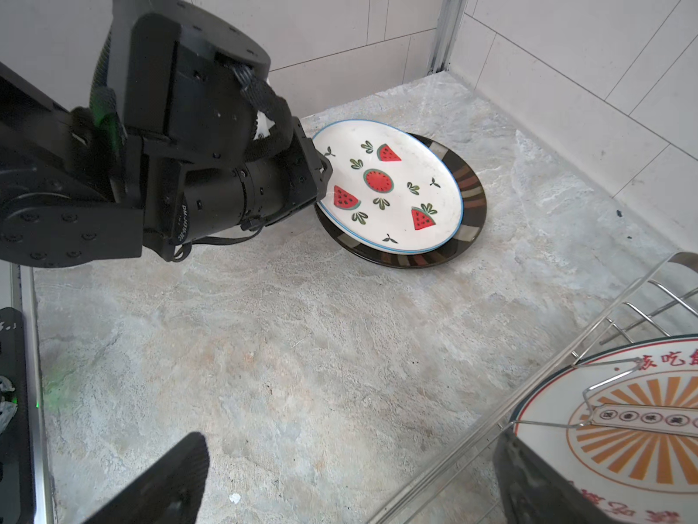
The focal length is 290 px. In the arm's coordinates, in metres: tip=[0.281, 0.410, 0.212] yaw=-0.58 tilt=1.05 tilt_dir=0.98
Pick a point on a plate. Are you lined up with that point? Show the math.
Plate: pixel (391, 201)
Where the gripper would land, going straight down: (333, 474)
Offset right in the image ≈ 0.072 m
Offset up in the image ≈ 0.281 m
Image right, in the arm's axes = (cos(yaw), sin(yaw)) = (cos(-0.58), sin(-0.58)) = (0.836, -0.548)
Image up, in the arm's axes = (-sin(yaw), cos(yaw)) = (0.548, 0.836)
Move = offset right × image right + offset up × image up = 0.072 × (0.836, -0.548) + 0.281 × (0.548, 0.836) = (0.214, 0.195) m
Target = tip + move = (0.281, 0.410) + (0.214, 0.195) = (0.495, 0.605) m
Distance to move = √(0.214² + 0.195²) = 0.290 m
Lined up (within 0.02 m)? 0.290 ≥ 0.02, so no
